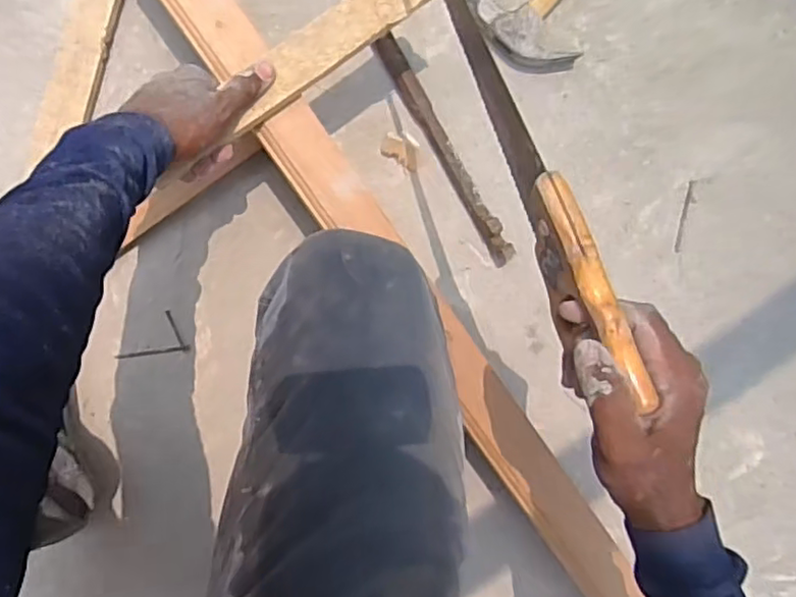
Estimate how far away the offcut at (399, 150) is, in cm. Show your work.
Endpoints: (382, 139), (418, 162)
Actual size ≈ 4.5 cm
Apparent size = sqrt((418 - 382)^2 + (162 - 139)^2) = 43 px
Focal length ≈ 650 px
Distance from the camera = focal length * actual size / apparent size = 650 * 4.5 / 43 = 68.0 cm
